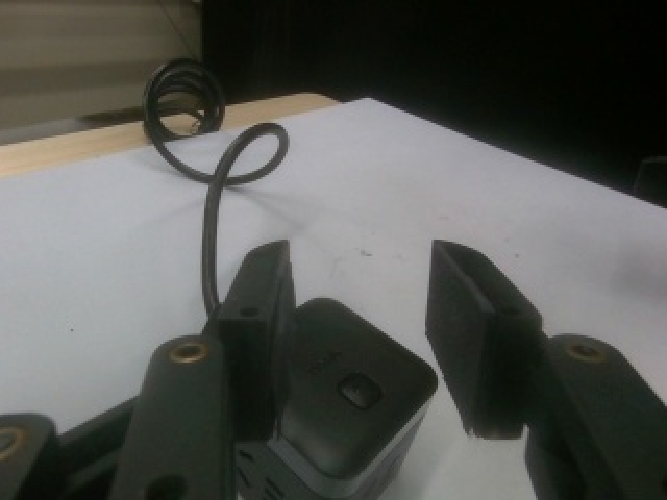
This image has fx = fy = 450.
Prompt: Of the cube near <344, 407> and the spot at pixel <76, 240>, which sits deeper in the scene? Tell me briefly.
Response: It would be the spot at pixel <76, 240>.

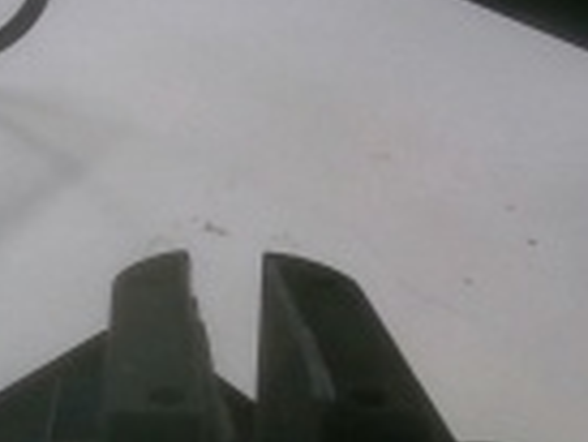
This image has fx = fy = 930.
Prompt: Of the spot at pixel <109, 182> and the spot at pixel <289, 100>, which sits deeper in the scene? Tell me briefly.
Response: It would be the spot at pixel <289, 100>.

